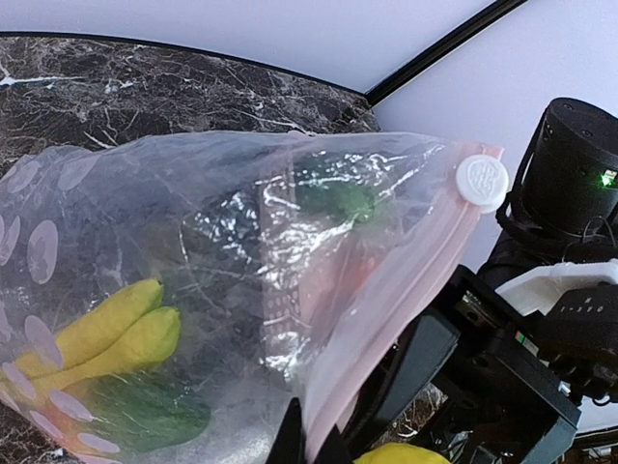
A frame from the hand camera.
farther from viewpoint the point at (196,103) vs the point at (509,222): the point at (196,103)
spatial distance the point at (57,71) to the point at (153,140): 167 millimeters
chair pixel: not in this picture
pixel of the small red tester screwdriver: not in frame
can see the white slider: true
